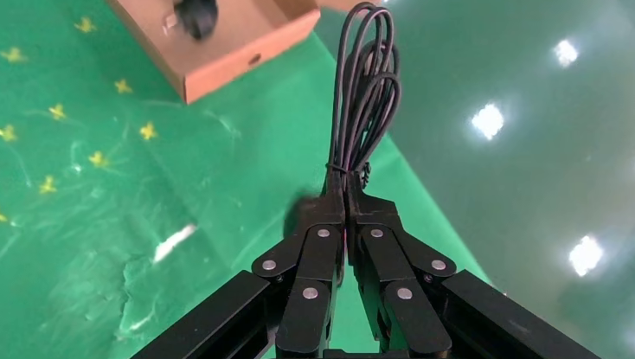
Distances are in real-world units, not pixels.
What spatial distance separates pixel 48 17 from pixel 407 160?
426 mm

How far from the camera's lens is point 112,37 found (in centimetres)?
39.8

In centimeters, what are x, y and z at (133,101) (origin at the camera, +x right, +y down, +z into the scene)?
(-18.9, -8.0, 38.8)

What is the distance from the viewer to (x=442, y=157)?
20.36 inches

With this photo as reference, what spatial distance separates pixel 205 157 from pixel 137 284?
5.47 inches

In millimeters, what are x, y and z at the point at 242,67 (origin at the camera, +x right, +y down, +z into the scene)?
(-81, -121, 412)

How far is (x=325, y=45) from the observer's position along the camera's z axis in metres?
0.488

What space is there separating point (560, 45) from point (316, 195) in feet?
1.997

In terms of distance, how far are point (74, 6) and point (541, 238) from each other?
0.659 m

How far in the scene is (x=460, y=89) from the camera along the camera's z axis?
0.569 metres

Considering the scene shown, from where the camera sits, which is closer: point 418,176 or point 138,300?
point 138,300

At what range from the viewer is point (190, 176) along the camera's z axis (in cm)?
38.7

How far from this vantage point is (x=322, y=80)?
0.472 meters

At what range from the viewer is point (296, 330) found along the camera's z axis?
0.258 feet

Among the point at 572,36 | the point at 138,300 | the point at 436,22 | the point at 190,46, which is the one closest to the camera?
the point at 138,300

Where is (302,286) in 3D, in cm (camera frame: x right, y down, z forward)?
(-0.4, 2.6, 9.2)

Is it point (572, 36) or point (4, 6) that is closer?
point (4, 6)

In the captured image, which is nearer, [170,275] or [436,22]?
[170,275]

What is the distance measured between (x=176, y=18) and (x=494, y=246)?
1.607ft

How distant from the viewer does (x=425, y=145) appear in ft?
1.678

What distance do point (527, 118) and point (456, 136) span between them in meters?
0.166

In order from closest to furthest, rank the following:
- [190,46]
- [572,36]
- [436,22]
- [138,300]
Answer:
[138,300]
[190,46]
[436,22]
[572,36]

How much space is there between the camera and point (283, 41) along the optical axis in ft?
1.378
